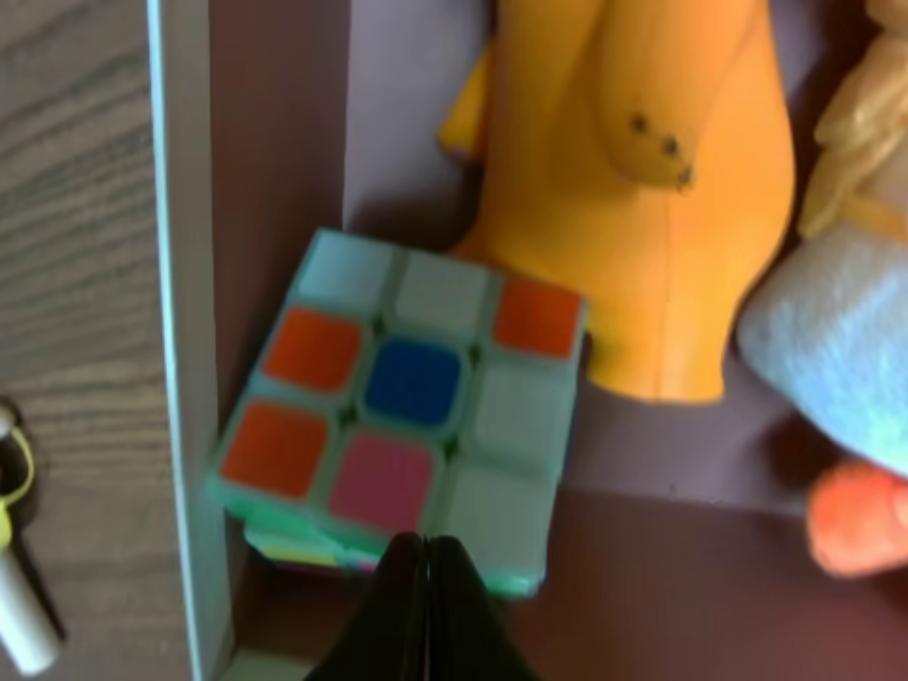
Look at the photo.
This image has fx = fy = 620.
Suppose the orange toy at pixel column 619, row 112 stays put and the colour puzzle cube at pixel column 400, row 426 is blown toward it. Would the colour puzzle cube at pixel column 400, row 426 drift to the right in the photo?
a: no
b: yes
b
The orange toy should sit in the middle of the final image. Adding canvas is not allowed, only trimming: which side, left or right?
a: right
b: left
b
